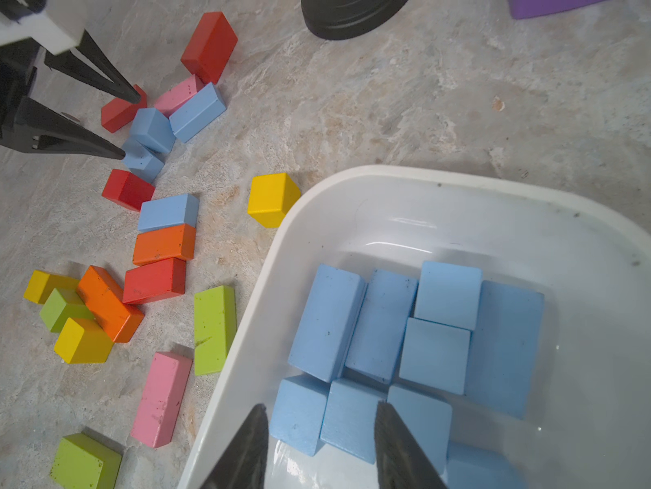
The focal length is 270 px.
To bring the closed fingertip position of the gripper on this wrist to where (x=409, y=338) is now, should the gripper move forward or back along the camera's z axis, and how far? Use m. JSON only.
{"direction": "forward", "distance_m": 0.054}

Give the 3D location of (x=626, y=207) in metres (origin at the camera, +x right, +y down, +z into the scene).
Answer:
(0.170, -0.019, 0.159)

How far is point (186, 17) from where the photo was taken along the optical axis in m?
0.397

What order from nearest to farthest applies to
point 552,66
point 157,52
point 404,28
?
point 552,66
point 404,28
point 157,52

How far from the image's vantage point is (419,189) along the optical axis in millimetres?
142

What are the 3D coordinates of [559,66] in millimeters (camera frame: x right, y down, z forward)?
(160, -113, 196)

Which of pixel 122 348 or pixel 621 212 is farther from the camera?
pixel 122 348

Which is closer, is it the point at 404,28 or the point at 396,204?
the point at 396,204

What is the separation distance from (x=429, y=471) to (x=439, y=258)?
5.36 inches

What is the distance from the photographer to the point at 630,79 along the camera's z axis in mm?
178

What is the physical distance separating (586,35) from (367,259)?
0.205 m

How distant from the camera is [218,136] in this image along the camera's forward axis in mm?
297

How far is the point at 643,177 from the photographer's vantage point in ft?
0.527

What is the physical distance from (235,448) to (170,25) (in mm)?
521

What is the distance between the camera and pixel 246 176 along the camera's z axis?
26.7cm

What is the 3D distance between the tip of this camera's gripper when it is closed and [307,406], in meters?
0.068

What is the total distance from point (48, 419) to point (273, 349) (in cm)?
28.6

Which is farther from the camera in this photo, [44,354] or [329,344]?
[44,354]

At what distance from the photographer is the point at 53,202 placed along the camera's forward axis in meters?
0.375

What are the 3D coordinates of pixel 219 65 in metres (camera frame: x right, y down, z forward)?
(-0.121, -0.189, 0.322)

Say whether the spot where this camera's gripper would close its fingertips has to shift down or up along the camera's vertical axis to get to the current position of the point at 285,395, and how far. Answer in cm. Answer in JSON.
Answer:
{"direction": "down", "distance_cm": 2.8}

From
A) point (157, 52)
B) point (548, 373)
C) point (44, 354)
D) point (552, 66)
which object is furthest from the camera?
point (157, 52)

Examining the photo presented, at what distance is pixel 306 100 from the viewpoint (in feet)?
0.882

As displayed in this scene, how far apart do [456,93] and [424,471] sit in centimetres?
23.3

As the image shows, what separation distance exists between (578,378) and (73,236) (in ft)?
1.606

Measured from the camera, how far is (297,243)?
0.162 m

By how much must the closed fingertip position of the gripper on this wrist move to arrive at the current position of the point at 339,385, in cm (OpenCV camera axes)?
(0.9, 1.8, 5.7)
